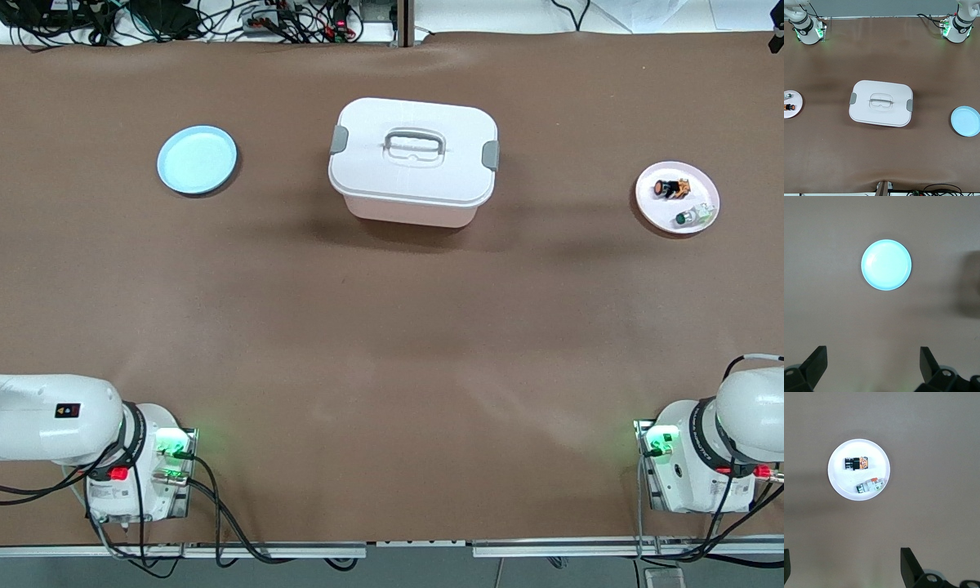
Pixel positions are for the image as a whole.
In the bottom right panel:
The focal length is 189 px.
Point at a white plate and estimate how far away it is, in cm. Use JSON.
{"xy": [839, 480], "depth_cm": 57.4}
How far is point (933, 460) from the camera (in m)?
0.57
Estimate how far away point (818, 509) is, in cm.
59.9
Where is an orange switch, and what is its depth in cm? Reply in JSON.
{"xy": [856, 463], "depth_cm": 54.1}
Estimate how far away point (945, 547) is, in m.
0.63
